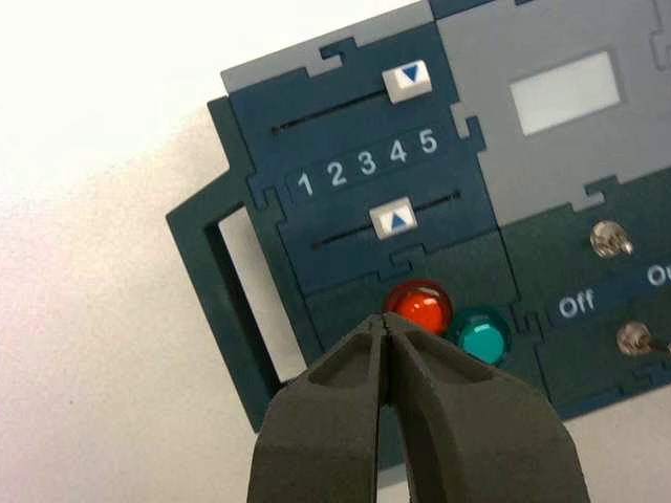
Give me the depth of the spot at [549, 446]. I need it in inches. 2.6in.
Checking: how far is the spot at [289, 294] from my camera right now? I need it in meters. I'd say 0.216m.
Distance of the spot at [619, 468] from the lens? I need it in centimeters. The spot at [619, 468] sits about 32.4cm away.
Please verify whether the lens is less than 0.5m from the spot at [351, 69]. Yes.
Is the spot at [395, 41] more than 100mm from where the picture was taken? Yes.
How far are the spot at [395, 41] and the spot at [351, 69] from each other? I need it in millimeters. Straight line: 23mm.
